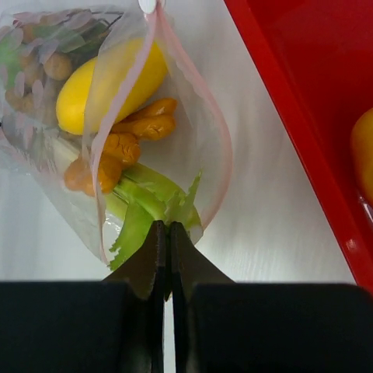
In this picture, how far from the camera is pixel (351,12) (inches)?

9.9in.

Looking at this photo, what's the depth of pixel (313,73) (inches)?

10.3in.

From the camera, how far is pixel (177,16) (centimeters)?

31.7cm.

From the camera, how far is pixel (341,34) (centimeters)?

25.4cm.

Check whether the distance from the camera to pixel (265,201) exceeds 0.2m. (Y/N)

Y.

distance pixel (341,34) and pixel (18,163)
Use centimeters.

41.1cm.

